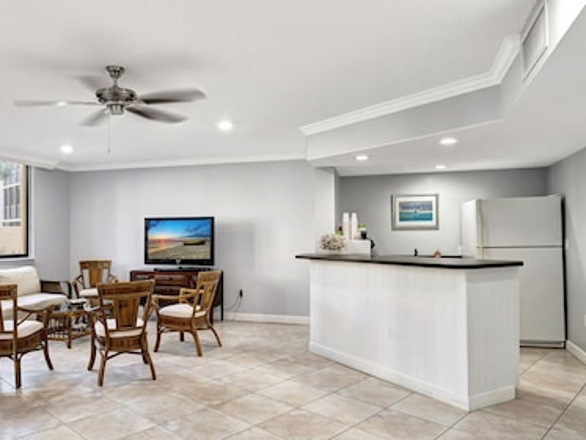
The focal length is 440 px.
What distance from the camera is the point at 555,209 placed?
18.5 ft

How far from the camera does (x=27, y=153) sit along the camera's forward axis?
620cm

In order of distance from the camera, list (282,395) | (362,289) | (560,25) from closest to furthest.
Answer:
(560,25), (282,395), (362,289)

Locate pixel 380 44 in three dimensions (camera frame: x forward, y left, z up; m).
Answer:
(3.19, -0.57, 1.19)

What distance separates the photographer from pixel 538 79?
294 cm

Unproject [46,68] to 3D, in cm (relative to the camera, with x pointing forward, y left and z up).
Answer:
(319, 189, 116)

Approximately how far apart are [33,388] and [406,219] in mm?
5541

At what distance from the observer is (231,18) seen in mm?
2682

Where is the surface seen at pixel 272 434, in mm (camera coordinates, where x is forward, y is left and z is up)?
(2873, 148, -1438)

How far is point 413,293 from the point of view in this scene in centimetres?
396

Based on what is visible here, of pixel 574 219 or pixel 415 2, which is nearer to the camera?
pixel 415 2

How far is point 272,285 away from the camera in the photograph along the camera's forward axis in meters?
6.92

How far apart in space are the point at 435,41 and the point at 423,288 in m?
1.91

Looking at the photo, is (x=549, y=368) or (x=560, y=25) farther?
(x=549, y=368)

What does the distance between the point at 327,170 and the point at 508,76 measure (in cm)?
309

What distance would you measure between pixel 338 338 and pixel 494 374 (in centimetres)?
153

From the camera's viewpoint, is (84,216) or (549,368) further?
(84,216)

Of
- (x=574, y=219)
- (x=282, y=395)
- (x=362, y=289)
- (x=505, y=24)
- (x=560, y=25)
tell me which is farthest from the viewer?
(x=574, y=219)

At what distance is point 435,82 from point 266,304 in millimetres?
4180

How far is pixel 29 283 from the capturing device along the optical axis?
20.1ft

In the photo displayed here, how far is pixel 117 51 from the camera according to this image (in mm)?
3000

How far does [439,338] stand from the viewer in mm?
3734

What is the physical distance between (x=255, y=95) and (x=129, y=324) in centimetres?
248
